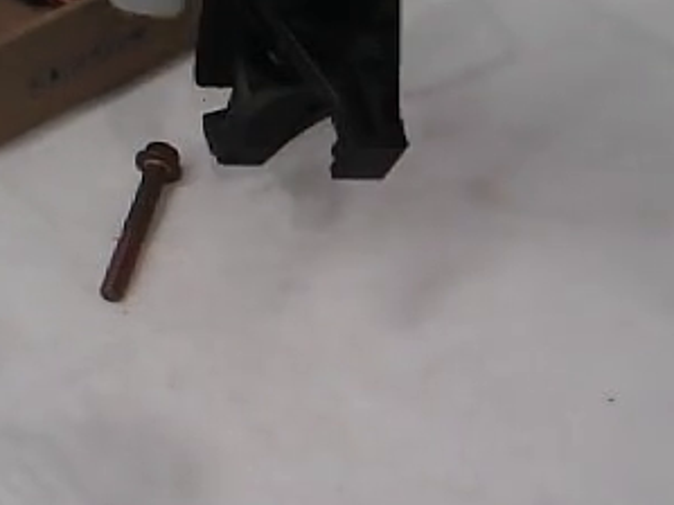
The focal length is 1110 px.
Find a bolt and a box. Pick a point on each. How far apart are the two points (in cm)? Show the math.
Bolt: at (138, 224), depth ≈ 43.9 cm
Box: at (41, 80), depth ≈ 45.3 cm
Difference in the image plane ≈ 7.3 cm
Depth difference = 45.3 - 43.9 = 1.4 cm
Distance = √(difference in the image plane² + depth difference²) = √(7.3² + 1.4²) = 7.4 cm
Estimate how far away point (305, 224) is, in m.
0.450
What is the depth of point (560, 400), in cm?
41.3
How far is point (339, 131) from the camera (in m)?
0.336
